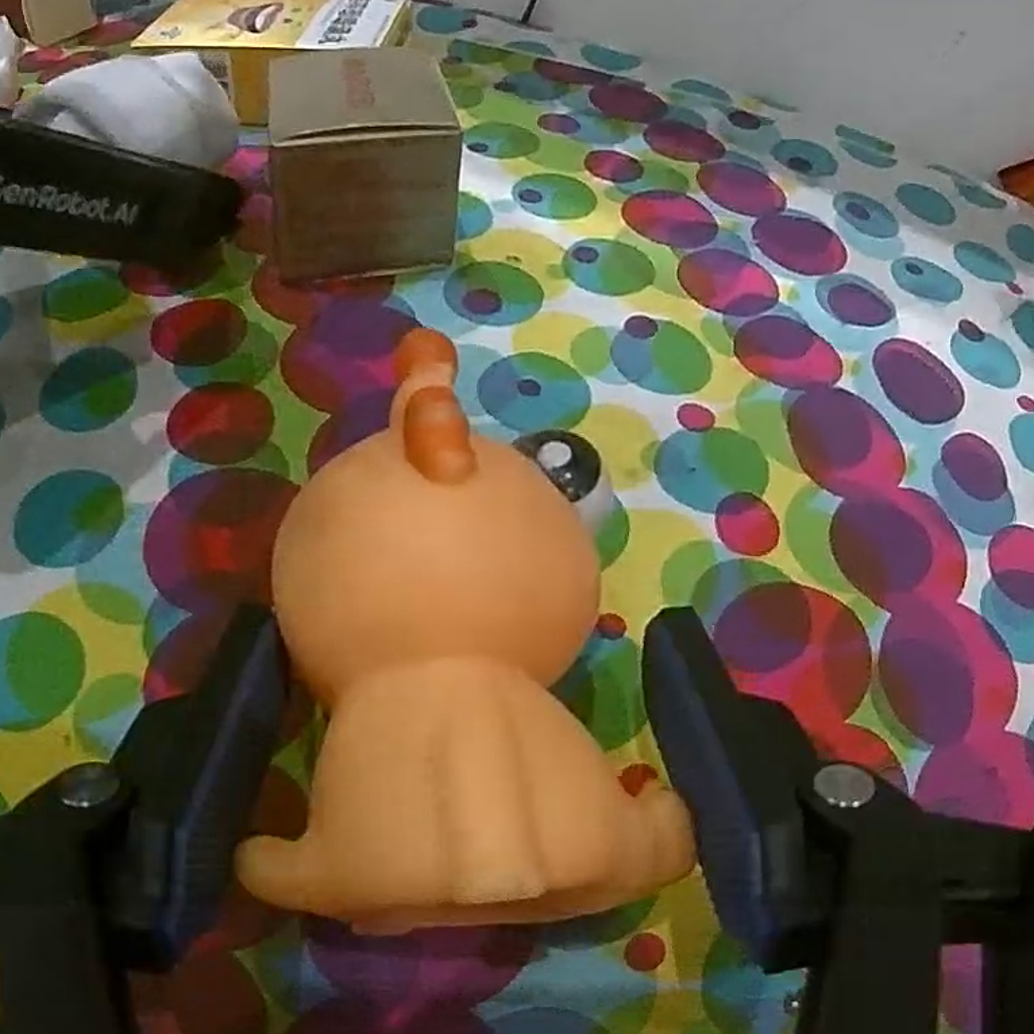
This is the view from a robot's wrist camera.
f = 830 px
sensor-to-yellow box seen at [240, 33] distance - 24.1 cm
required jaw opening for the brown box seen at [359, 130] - 4.3 cm
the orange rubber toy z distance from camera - 9.1 cm
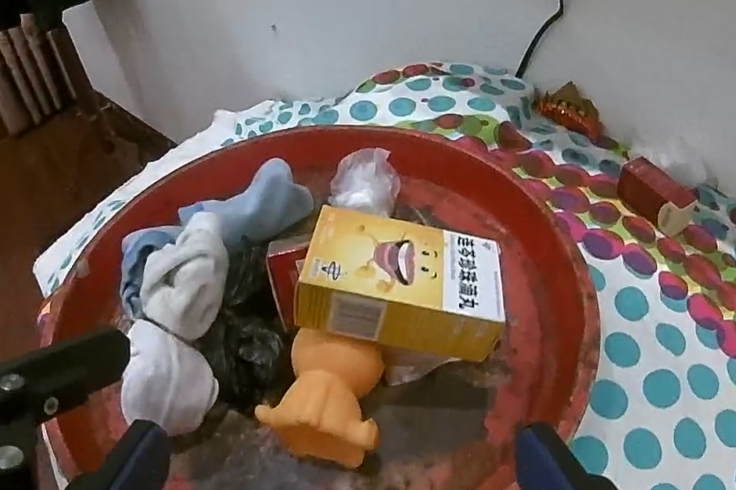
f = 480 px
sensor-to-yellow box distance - 19.5 cm
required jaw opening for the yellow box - 5.6 cm
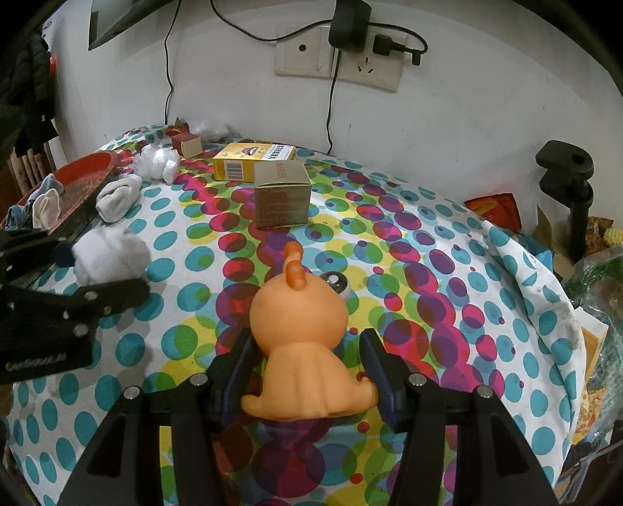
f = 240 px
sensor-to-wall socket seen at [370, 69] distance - 20.3 cm
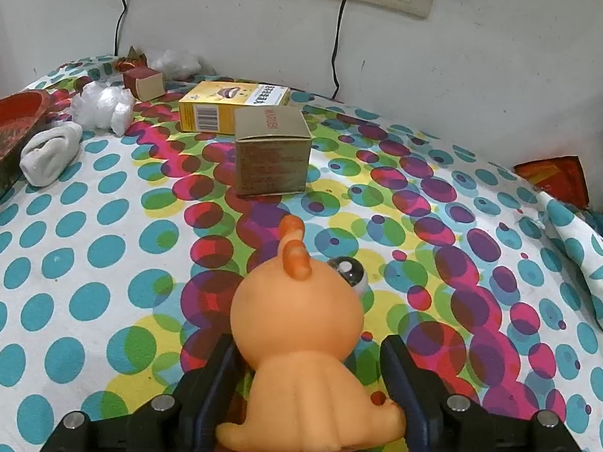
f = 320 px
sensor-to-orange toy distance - 9.2 cm
